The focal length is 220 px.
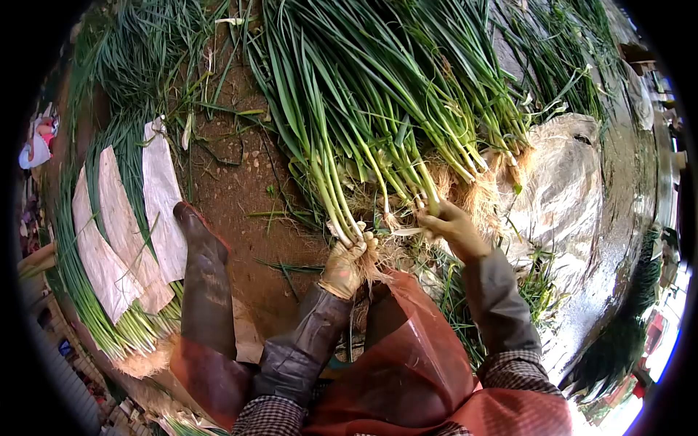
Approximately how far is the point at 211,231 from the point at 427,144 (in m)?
0.633

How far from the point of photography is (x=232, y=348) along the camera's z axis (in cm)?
35.2

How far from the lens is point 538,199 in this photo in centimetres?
53.1

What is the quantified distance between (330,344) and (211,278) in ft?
1.071

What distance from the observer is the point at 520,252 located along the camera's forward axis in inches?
22.43

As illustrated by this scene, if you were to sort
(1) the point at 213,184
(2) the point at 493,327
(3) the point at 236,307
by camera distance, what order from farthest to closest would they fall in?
(3) the point at 236,307 > (1) the point at 213,184 > (2) the point at 493,327

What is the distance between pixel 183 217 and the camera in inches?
19.21

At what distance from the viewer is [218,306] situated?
0.395 meters

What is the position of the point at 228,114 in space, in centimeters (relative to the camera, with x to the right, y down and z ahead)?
(-34.4, -28.4, 48.6)

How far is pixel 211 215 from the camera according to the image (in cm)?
54.9

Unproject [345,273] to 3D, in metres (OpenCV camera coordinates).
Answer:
(-0.016, 0.094, 0.385)

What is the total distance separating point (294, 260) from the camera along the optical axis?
0.581 meters

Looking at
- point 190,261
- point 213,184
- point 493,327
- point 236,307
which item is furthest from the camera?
point 236,307

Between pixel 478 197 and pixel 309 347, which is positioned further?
pixel 478 197

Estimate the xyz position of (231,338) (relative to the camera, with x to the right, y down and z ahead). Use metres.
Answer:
(-0.264, 0.254, 0.374)

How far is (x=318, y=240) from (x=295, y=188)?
14.6 centimetres

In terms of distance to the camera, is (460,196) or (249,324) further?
(249,324)

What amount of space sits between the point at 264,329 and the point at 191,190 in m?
0.504

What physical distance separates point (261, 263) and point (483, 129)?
2.383 feet

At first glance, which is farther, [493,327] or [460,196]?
[460,196]

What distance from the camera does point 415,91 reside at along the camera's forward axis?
418 millimetres

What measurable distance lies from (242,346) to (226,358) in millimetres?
382

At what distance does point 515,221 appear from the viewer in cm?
54.8
